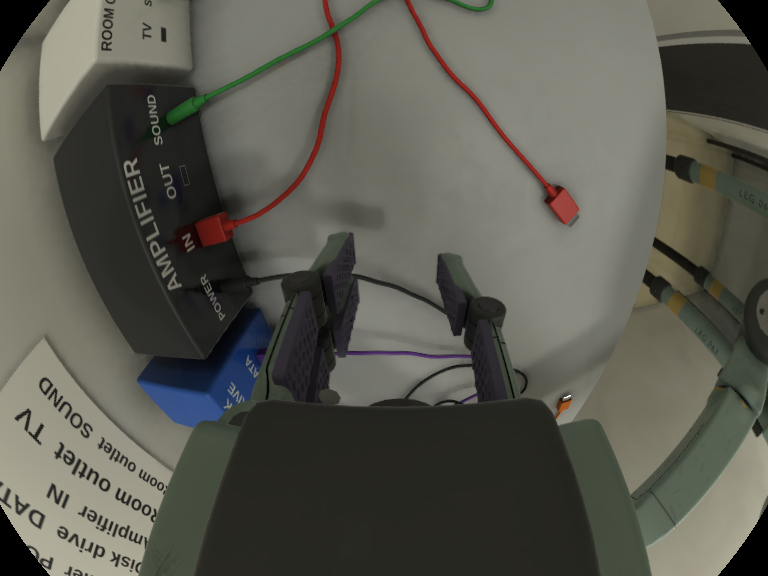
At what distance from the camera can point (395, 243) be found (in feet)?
0.723

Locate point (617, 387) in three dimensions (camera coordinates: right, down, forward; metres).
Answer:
(1.041, 0.444, 0.801)

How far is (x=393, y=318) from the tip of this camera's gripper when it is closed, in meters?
0.133

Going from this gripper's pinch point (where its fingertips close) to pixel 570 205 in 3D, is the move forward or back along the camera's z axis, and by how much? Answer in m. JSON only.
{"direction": "forward", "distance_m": 0.046}

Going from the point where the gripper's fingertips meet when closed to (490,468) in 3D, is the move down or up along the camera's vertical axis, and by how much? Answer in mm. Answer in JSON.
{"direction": "down", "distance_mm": 16}

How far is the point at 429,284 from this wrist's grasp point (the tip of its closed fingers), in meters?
0.113

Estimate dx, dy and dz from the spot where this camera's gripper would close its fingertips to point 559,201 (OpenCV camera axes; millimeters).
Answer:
(138, -70, 46)

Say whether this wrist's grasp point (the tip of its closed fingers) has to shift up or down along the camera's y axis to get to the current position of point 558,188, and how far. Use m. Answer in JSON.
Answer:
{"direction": "up", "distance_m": 0.081}

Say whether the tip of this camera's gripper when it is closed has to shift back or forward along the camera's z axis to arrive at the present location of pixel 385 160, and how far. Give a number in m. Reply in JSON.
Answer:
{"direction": "forward", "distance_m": 0.052}

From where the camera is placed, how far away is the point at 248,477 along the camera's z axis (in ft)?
0.051

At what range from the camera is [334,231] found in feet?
0.711

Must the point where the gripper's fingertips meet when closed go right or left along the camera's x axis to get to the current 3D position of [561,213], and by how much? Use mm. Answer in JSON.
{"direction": "right", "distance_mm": 143}

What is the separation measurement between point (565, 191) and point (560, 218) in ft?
0.079

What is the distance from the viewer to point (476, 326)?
96 mm

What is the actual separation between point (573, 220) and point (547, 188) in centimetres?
4.2

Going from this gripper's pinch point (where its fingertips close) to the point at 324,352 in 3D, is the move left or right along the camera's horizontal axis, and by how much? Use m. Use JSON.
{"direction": "left", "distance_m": 0.031}

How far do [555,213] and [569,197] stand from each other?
19 mm

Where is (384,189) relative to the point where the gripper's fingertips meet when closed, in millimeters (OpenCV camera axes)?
(-6, -75, 64)

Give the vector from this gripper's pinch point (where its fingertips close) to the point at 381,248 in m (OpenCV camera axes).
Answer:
(-0.009, -0.032, 0.091)

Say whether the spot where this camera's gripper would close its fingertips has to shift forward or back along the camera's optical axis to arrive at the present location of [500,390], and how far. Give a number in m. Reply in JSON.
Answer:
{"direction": "back", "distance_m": 0.068}
